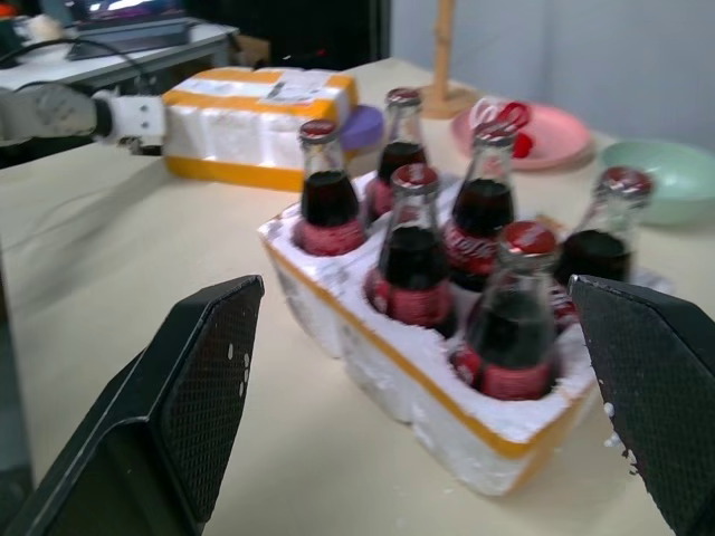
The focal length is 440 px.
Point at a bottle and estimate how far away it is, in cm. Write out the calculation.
Location: (408, 284)
Opposite edges: (393, 175), (413, 324)
Size in pixels = √((413 − 393)² + (324 − 175)²) = 150 px
Physical size ≈ 9.3 cm
Distance from the camera = focal length × physical size / size in pixels = 440 × 9.3 / 150 = 27.3 cm
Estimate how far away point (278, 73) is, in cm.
64.5
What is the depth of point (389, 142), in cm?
36.5
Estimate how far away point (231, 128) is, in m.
0.55
